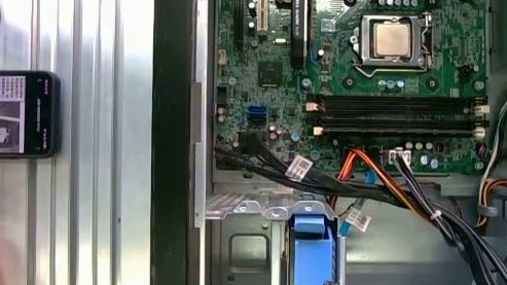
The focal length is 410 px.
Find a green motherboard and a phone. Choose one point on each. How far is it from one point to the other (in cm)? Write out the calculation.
Green motherboard: at (386, 77), depth ≈ 36.5 cm
Phone: at (10, 108), depth ≈ 36.5 cm
Gap across the image ≈ 34.0 cm
Depth gap = 36.5 - 36.5 = 0.0 cm
Distance = √(gap across the image² + depth gap²) = √(34.0² + 0.0²) = 34.0 cm
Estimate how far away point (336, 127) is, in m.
0.355
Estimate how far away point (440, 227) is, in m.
0.306
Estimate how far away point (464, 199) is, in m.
0.374
